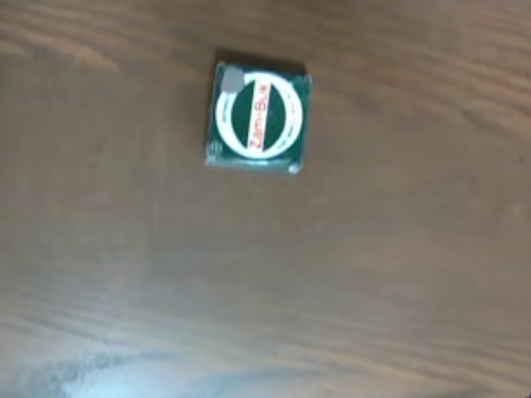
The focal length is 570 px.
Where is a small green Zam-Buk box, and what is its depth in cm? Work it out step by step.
Location: (262, 87)
Edges: (212, 109), (308, 121)
Span in pixels = √((308 - 212)² + (121 - 109)²) = 97 px
Real span ≈ 6.2 cm
Depth = focal length · real span / span in pixels = 570 · 6.2 / 97 = 36.4 cm
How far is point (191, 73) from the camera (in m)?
0.38
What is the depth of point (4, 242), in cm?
36.5
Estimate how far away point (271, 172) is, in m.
0.38
